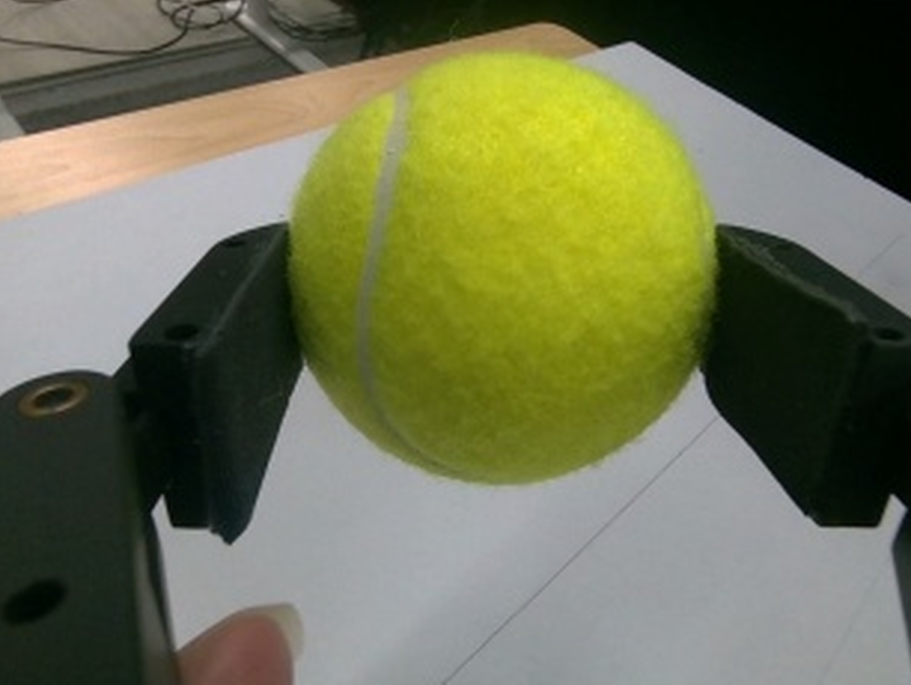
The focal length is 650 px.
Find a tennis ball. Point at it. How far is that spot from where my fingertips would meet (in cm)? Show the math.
Where the fingertips would meet: at (486, 299), depth ≈ 10.8 cm
Tennis ball: at (504, 260), depth ≈ 8.4 cm
Ahead = object depth - fingertip depth = 8.4 - 10.8 = -2.4 cm
Right of the fingertips ≈ 0.1 cm
Down from the fingertips ≈ -0.4 cm
Straight-line distance = sqrt(ahead^2 + right^2 + down^2) = sqrt((-2.4)^2 + 0.1^2 + (-0.4)^2) = 2.4 cm
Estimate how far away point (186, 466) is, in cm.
7.9
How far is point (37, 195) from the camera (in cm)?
36.9
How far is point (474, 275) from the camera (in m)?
0.084
